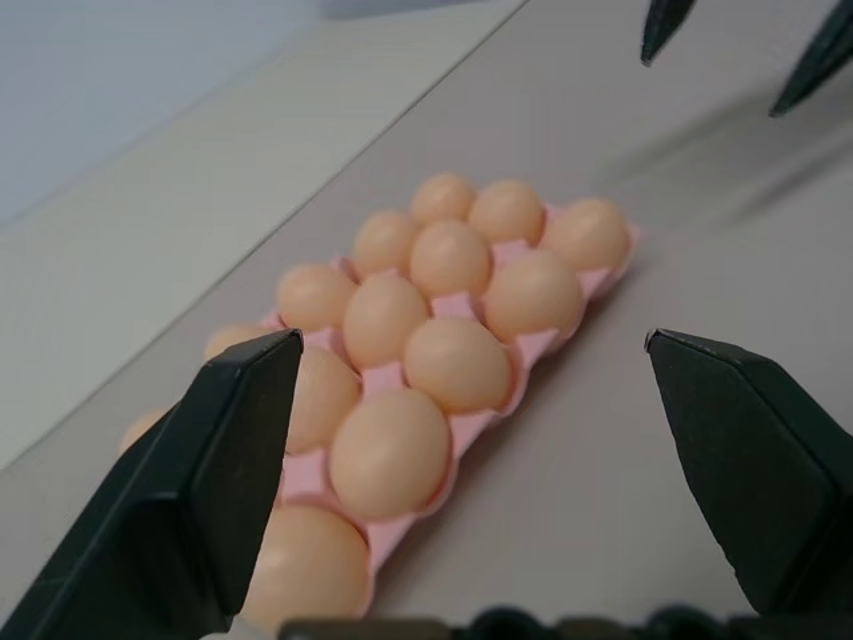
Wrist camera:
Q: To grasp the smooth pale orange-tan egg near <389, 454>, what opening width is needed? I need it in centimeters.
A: 4.2 cm.
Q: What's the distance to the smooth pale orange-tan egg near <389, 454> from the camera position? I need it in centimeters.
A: 17.3 cm.
